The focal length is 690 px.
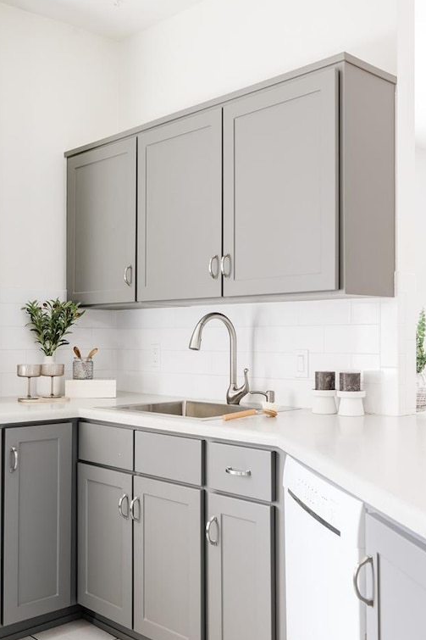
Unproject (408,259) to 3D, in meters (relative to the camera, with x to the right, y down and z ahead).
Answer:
(0.76, -0.23, 2.71)

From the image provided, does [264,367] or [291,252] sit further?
[264,367]

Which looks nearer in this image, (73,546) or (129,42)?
(73,546)

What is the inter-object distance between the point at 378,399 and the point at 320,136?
1.02m

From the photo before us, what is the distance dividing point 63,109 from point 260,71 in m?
1.15

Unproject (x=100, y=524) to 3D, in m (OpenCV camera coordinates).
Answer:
(-0.46, 0.84, 2.81)

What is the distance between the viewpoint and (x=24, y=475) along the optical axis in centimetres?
272

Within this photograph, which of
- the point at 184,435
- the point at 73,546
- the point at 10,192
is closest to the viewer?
the point at 184,435

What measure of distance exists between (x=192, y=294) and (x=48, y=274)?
1015mm

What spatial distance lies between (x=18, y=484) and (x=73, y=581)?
524mm

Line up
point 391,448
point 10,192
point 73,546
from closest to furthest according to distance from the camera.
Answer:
1. point 391,448
2. point 73,546
3. point 10,192

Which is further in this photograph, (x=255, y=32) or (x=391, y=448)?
(x=255, y=32)

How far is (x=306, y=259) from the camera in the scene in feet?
8.20

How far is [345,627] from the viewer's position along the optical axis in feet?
4.75

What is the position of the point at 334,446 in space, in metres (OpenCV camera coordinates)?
(0.33, 0.34, 1.86)

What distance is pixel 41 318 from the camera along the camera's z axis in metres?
3.42

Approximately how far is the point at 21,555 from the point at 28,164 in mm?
1916

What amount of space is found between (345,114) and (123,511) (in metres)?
1.70

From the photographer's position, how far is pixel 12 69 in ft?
11.3

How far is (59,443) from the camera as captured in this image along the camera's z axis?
9.32 ft

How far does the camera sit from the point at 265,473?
2171 millimetres

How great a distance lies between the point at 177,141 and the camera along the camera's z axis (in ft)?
9.92

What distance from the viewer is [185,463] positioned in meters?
2.44
